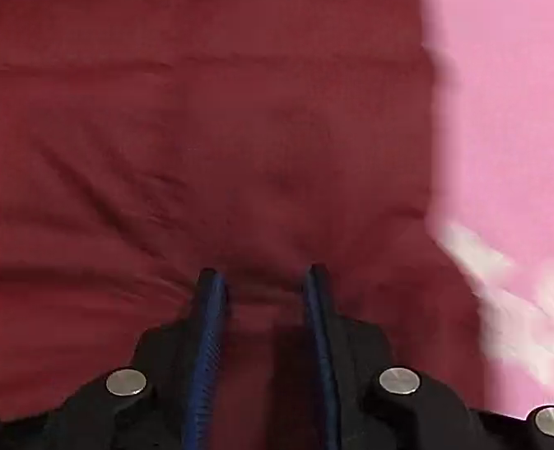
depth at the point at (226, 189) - 15 centimeters.
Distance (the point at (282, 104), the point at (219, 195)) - 4 centimeters.
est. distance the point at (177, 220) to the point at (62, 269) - 4 centimeters.
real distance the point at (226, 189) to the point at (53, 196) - 6 centimeters.
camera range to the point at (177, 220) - 15 centimeters.
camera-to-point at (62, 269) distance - 14 centimeters.
